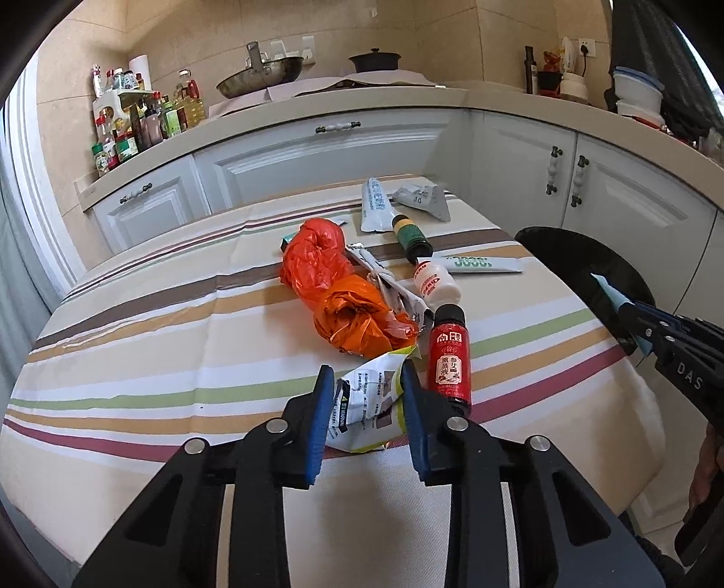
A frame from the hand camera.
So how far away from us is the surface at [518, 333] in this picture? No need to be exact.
7 inches
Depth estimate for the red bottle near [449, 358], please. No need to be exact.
5 inches
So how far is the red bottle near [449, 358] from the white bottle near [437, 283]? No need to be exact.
2 inches
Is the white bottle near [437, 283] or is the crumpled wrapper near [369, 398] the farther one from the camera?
the white bottle
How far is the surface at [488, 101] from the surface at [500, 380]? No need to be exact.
30 inches
